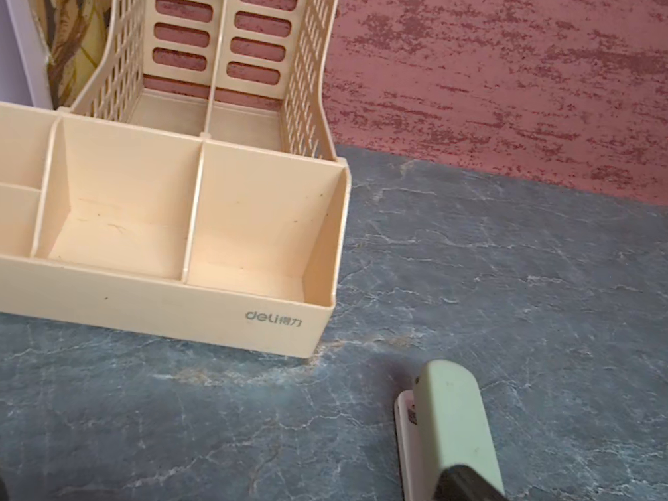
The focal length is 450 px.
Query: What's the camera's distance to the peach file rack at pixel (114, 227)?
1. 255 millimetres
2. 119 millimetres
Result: 1
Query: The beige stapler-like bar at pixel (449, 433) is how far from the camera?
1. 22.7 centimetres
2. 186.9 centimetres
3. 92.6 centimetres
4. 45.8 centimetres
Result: 1
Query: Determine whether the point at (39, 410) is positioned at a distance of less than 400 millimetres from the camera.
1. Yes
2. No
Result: 1
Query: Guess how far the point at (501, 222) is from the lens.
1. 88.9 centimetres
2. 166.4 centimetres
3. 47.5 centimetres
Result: 3
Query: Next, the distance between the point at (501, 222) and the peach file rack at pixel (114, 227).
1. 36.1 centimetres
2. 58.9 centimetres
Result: 1
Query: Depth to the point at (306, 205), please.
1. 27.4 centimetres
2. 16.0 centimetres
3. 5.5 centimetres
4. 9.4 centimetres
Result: 1
